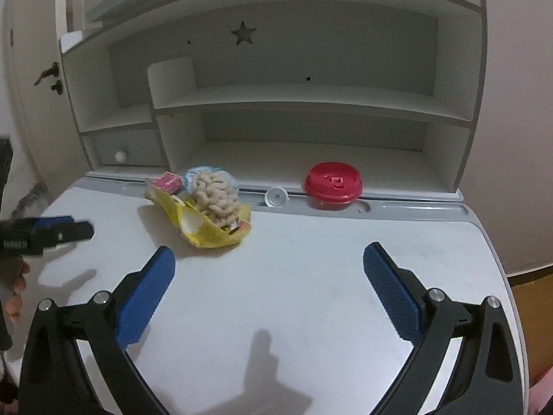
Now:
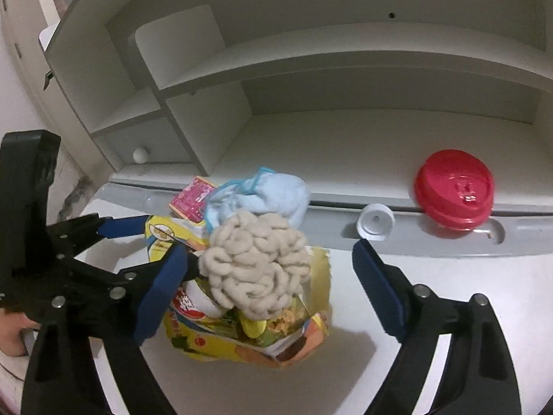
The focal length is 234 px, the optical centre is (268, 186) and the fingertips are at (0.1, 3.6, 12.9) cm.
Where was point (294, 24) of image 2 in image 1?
[244, 80]
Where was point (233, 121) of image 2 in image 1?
[192, 142]
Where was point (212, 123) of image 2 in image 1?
[180, 139]
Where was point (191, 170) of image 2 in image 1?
[160, 171]
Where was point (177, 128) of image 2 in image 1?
[159, 138]
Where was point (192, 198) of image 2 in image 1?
[163, 182]
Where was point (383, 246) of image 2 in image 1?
[279, 210]
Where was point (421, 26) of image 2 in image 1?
[324, 86]
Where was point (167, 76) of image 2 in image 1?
[161, 101]
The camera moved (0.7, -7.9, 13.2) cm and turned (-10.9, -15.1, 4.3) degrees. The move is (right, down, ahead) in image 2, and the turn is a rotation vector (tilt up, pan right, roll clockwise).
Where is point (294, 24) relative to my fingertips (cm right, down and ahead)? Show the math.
Same point in image 1: (244, 80)
Lens distortion: too large to triangulate
Depth ≈ 24.2 cm
Right of the camera ≈ 3.3 cm
Down from the camera ≈ -20.3 cm
From the fingertips = (right, down, depth) − fingertips = (3.3, -20.3, 24.2) − (0.1, 3.6, 12.9) = (3.2, -23.9, 11.3) cm
If I closed now, would that point be between the fingertips? no
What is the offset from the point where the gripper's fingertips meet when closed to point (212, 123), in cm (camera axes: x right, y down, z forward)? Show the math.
Same point in image 1: (180, 139)
Lens distortion: too large to triangulate
Depth ≈ 29.1 cm
Right of the camera ≈ -7.2 cm
Down from the camera ≈ -8.3 cm
From the fingertips = (right, down, depth) − fingertips = (-7.2, -8.3, 29.1) − (0.1, 3.6, 12.9) = (-7.3, -11.9, 16.2) cm
If I closed now, would that point be between the fingertips? no
